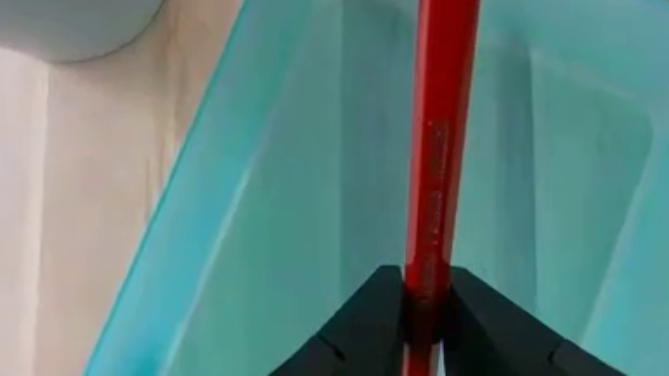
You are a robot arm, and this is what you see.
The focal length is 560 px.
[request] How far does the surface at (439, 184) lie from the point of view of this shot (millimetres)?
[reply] 84 millimetres.
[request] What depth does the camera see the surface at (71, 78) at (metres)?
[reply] 0.267 metres.
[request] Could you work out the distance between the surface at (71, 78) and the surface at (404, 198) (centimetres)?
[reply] 16.2 centimetres.
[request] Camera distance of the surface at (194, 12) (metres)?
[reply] 0.267 metres.
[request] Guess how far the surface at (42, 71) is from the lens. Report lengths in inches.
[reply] 10.6 inches.
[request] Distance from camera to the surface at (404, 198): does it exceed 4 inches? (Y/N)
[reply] Y.
